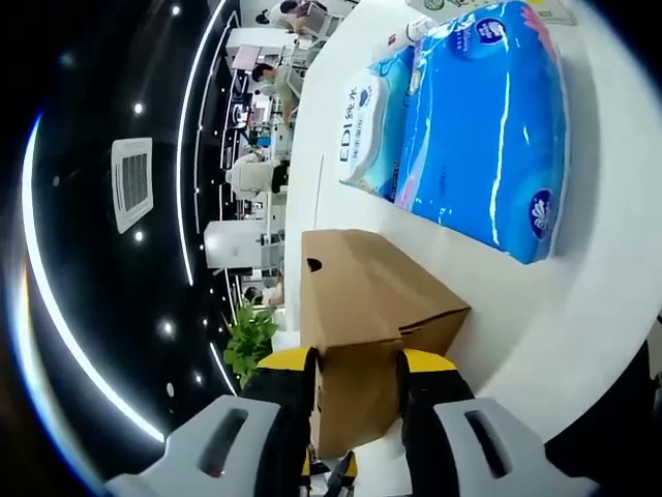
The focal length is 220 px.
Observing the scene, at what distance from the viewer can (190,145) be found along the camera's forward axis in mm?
3471

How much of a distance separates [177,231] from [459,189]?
4660mm

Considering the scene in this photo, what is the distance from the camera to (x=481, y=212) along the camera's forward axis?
7.7 cm

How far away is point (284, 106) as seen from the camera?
194.5cm

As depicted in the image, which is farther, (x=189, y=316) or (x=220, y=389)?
(x=220, y=389)

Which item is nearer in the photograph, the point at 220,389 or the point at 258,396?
the point at 258,396

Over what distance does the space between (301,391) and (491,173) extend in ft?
0.369

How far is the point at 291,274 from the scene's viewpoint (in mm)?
962

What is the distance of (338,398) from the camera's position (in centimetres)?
11.7

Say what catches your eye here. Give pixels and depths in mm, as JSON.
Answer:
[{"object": "plant", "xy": [248, 342], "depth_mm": 698}, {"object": "bright blue pack", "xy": [486, 114], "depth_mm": 65}]

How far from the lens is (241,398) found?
0.058 meters

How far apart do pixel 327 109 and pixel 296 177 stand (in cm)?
40.2

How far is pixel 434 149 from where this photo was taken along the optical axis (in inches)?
3.81

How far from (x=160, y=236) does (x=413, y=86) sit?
4.240m

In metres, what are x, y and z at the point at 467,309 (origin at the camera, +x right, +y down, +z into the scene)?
(0.086, 0.041, 0.138)

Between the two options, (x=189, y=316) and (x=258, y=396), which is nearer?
(x=258, y=396)

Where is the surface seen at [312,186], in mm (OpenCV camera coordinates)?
(-93, -175, 556)

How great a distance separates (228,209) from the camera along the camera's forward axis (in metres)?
5.413
